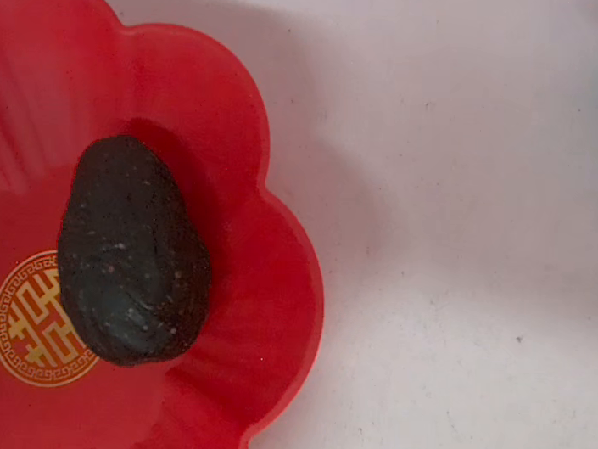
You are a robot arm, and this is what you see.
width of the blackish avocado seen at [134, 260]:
55 mm
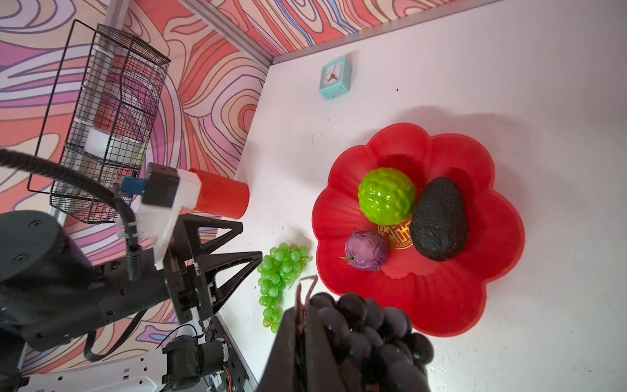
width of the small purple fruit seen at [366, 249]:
58 mm
